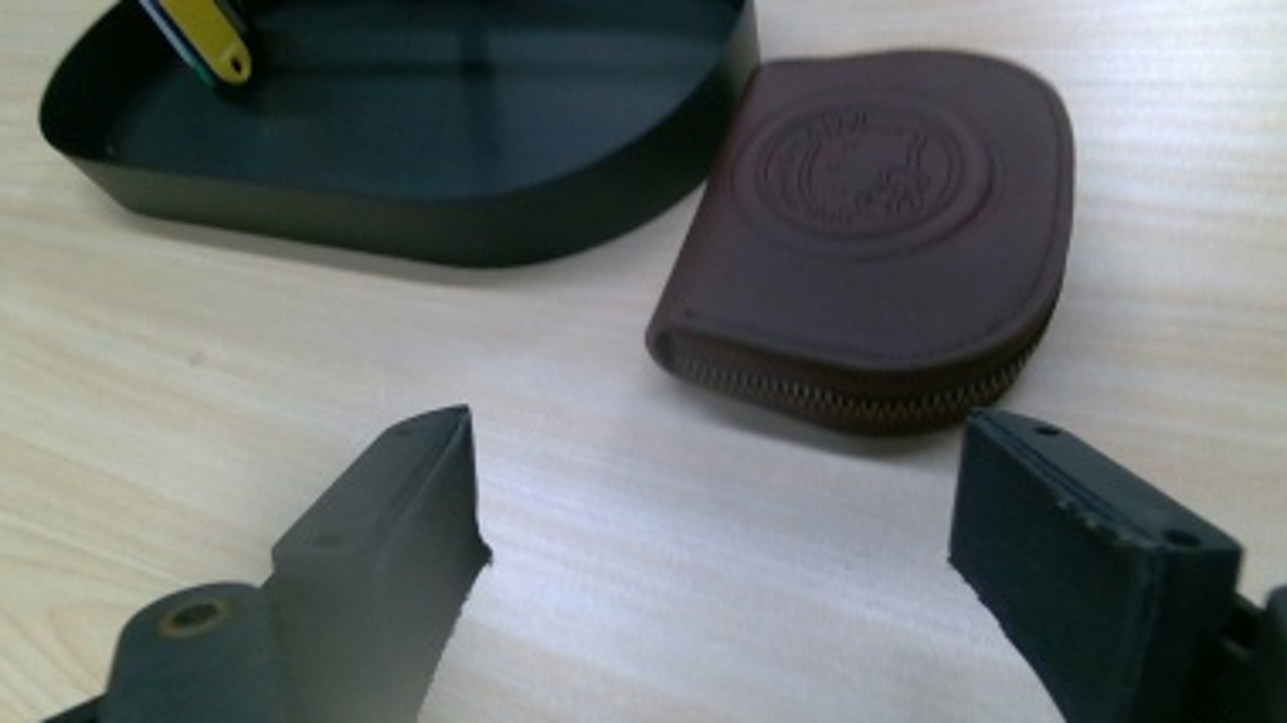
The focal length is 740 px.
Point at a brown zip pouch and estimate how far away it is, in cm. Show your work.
Position in the image: (860, 297)
Endpoints: (710, 176), (1058, 292)
Span in the image = sqrt((1058 - 710)^2 + (292 - 176)^2) = 367 px
Physical span ≈ 8.5 cm
Depth = focal length * physical span / span in the image = 740 * 8.5 / 367 = 17.1 cm
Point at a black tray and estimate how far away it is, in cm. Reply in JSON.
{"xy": [453, 130], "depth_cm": 26.5}
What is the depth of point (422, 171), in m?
0.257
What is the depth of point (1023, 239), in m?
0.157
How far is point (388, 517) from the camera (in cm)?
7.4
